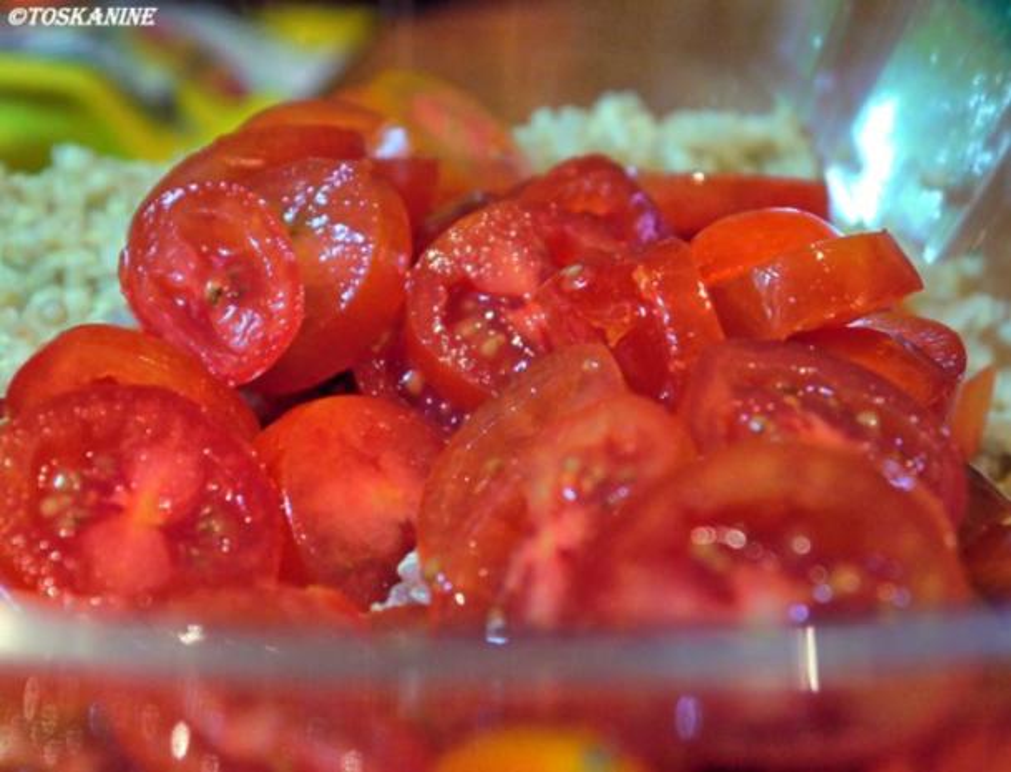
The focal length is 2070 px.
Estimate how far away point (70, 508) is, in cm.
21.4
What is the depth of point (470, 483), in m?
0.21
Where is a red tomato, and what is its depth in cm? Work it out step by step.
Position in the image: (767, 545)
Edge pixels: (575, 565), (950, 528)
Span in pixels = √((950 - 575)² + (565 - 528)²) = 377 px
Actual span ≈ 3.2 cm
Distance = focal length · actual span / span in pixels = 2070 · 3.2 / 377 = 17.6 cm
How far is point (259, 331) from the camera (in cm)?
24.2
